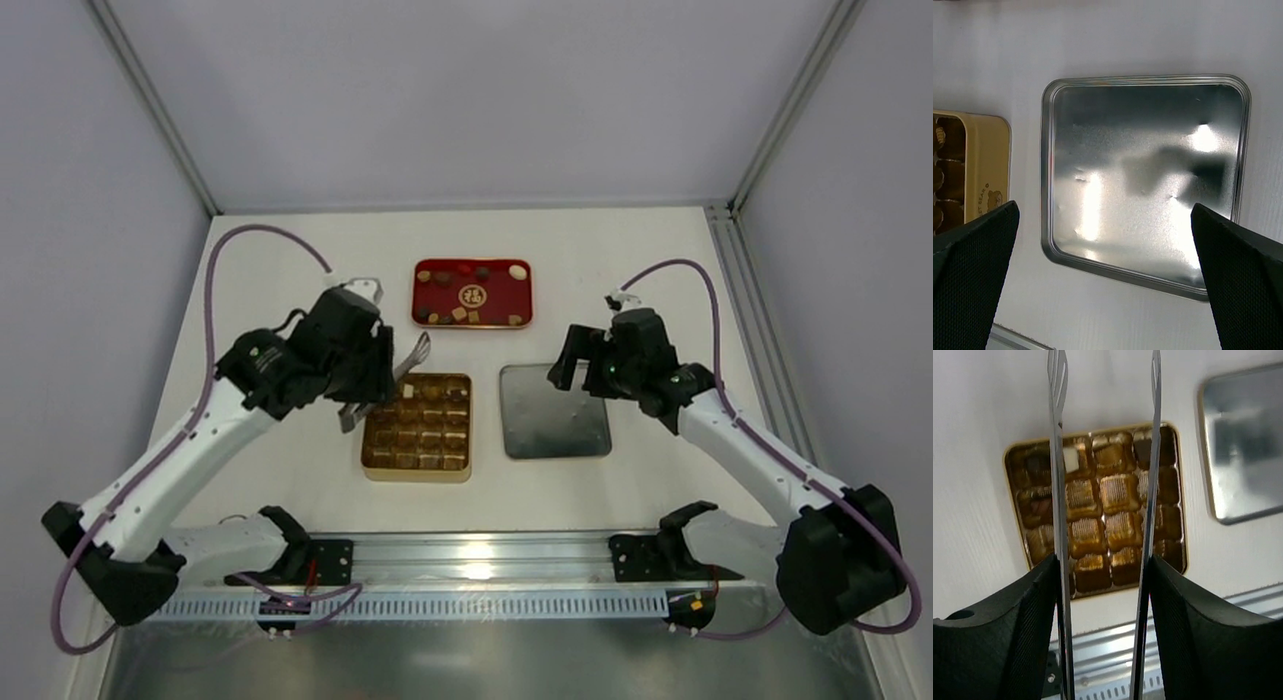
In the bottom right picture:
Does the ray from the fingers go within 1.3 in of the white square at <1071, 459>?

Nope

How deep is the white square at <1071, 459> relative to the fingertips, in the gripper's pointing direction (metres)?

0.173

